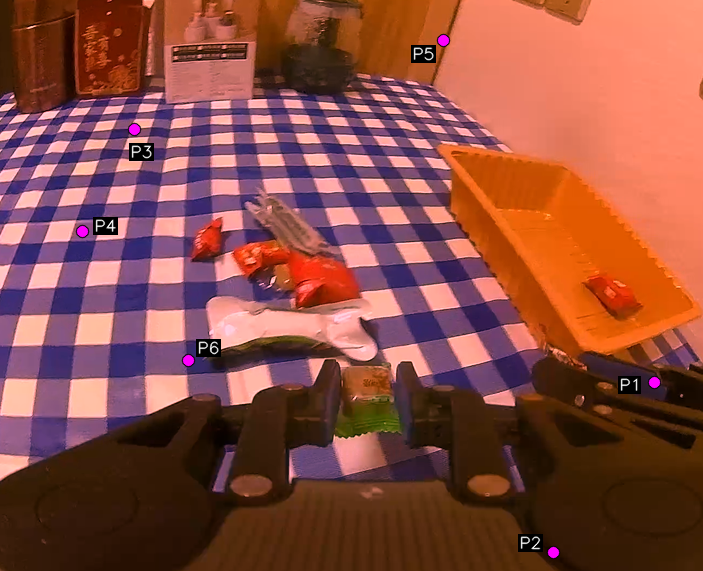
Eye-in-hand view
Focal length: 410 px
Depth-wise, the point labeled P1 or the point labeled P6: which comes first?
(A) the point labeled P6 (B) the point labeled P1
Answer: B
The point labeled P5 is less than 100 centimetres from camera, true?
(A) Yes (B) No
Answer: A
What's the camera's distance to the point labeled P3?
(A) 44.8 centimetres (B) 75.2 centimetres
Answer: A
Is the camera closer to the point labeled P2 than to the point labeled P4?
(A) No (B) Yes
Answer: B
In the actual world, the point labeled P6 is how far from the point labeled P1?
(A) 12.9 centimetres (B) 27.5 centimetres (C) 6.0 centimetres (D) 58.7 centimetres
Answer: B
